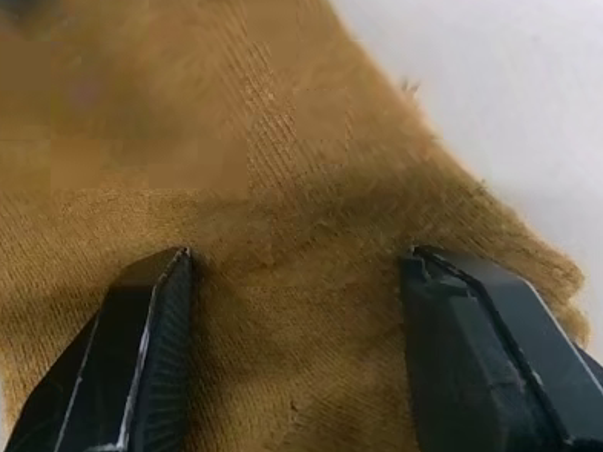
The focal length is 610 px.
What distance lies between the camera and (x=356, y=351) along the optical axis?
0.093 metres

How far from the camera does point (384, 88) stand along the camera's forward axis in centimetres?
10.9

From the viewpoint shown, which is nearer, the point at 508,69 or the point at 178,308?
the point at 178,308

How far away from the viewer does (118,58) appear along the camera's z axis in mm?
104

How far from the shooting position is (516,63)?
14.0cm

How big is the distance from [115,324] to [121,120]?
0.146 ft

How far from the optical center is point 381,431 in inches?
3.48

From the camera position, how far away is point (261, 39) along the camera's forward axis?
0.107 m

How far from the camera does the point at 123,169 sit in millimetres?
100

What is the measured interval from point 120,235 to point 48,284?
0.014 m

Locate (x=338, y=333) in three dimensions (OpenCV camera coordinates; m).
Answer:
(0.005, 0.016, 0.094)

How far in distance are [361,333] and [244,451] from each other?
25 mm

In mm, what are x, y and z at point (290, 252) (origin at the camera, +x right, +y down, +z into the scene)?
(-2, 4, 98)

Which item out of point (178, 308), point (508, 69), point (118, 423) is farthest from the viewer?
point (508, 69)

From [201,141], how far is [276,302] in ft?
0.097

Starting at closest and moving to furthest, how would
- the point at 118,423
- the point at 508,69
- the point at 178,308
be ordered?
the point at 118,423 → the point at 178,308 → the point at 508,69

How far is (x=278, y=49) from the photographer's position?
107 millimetres

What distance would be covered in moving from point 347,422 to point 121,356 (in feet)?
0.122

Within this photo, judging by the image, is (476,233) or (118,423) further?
(476,233)

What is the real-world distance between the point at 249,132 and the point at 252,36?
0.063 feet

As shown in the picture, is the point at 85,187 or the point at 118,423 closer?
the point at 118,423

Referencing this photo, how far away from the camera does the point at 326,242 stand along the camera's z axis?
0.098 m

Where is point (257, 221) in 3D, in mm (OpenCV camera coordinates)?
(-7, -1, 98)
